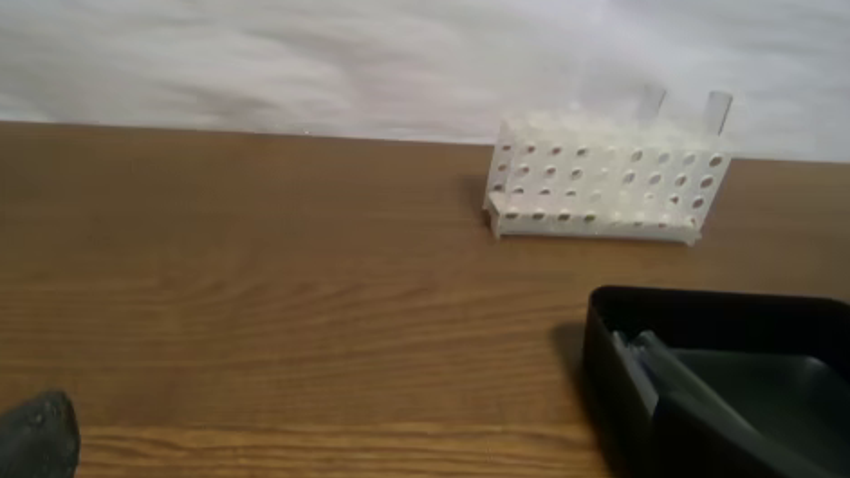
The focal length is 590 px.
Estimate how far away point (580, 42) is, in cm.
59.8
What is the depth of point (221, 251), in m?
0.437
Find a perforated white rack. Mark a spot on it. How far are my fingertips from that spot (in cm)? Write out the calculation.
Where the fingertips would meet: pixel (358, 429), depth ≈ 9.6 cm
Perforated white rack: pixel (596, 177), depth ≈ 46.8 cm
Ahead = object depth − fingertip depth = 46.8 − 9.6 = 37.2 cm
Right of the fingertips ≈ 19.2 cm
Down from the fingertips ≈ -6.4 cm
Straight-line distance = √(ahead² + right² + down²) = √(37.2² + 19.2² + (-6.4)²) = 42.3 cm
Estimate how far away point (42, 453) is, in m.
0.090
